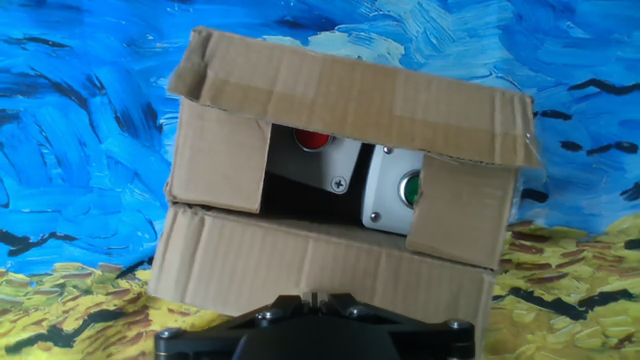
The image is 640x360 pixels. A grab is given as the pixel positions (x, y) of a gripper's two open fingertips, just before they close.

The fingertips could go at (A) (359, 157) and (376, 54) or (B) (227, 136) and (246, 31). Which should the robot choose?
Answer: A

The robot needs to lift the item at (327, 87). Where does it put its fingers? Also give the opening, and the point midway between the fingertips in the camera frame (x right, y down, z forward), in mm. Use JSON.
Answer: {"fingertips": [[341, 160], [366, 44]], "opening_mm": 72, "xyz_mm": [19, -45, 277]}

